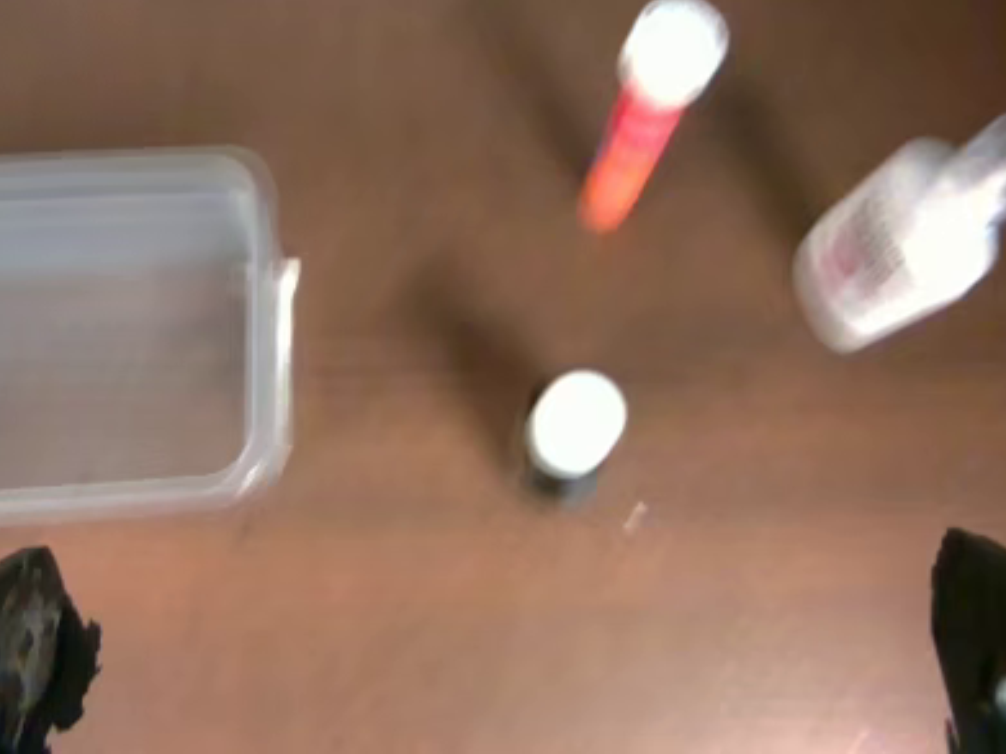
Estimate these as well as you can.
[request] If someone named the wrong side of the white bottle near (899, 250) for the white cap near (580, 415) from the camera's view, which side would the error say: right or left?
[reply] right
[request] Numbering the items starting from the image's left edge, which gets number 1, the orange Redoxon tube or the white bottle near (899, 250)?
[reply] the orange Redoxon tube
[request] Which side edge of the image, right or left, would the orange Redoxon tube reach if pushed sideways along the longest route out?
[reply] left
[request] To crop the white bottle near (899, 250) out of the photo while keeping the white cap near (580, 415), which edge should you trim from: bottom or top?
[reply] top
